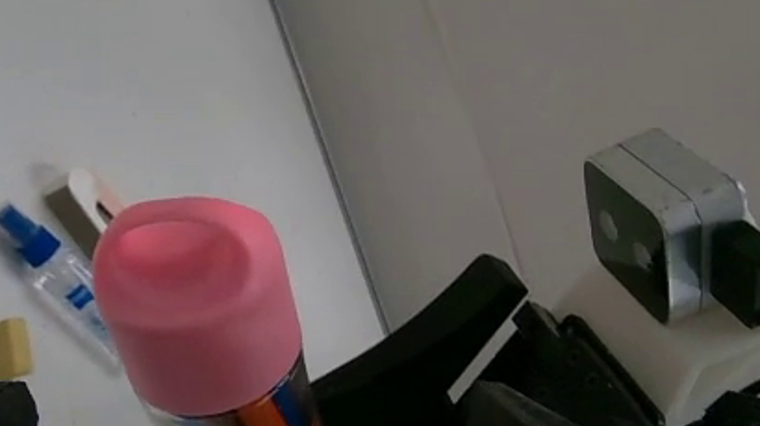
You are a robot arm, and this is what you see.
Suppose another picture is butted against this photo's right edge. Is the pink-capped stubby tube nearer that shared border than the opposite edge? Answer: No.
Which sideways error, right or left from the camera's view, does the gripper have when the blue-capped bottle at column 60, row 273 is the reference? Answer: Right.
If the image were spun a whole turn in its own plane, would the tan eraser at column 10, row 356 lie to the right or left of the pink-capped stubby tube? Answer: Left.
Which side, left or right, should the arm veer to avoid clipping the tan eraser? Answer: Right.
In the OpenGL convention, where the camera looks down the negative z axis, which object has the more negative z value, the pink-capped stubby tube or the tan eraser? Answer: The tan eraser.
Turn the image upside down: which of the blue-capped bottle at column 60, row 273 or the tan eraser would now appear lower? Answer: The blue-capped bottle.
